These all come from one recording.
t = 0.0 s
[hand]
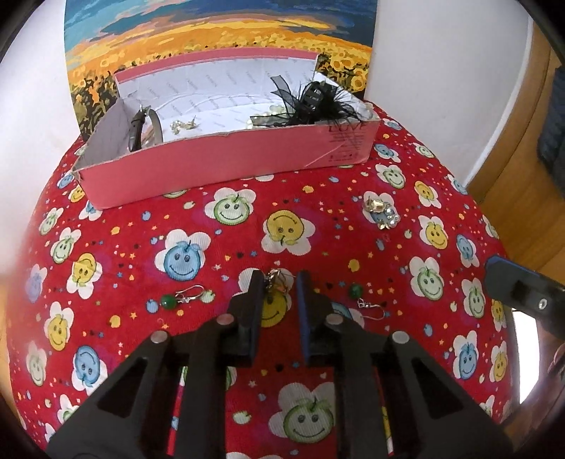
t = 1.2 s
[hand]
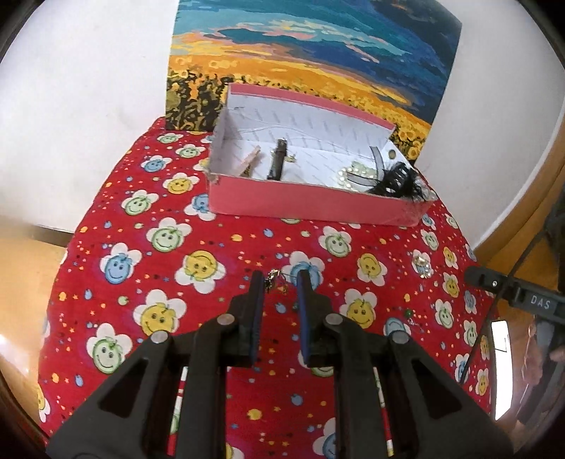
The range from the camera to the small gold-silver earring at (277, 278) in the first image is 13 centimeters.
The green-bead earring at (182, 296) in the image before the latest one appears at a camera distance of 11 centimeters.
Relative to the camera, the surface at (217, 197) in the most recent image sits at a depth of 19 centimeters.
